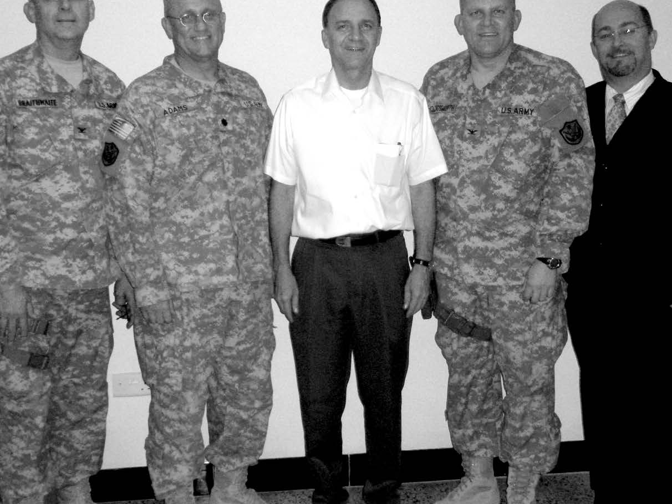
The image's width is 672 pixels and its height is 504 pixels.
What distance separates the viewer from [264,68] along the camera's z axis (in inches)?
96.3

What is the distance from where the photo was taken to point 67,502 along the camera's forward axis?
227cm

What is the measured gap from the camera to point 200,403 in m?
2.15

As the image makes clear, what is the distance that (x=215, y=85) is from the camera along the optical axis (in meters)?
2.07

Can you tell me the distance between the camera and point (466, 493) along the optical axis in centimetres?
241

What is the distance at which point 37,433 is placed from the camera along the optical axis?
2041 millimetres

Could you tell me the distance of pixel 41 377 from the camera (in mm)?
2028

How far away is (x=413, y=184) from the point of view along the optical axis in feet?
7.07

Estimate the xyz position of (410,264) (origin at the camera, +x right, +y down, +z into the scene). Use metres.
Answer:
(0.28, 0.05, 2.37)

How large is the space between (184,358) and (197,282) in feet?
0.86

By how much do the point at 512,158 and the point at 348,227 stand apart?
59 centimetres

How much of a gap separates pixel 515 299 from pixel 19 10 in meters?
2.09

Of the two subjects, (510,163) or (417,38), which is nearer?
(510,163)

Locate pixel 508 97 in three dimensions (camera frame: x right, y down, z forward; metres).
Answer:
(0.58, -0.52, 2.09)

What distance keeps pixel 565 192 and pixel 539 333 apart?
0.48 metres

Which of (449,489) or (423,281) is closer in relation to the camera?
(423,281)

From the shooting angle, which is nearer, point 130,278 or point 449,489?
point 130,278

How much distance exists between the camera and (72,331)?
2078 mm

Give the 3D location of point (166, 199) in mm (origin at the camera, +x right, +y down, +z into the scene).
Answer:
(-556, -173, 2027)

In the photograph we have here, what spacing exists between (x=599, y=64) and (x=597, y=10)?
1.29 feet

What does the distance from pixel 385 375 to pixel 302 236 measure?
545 mm
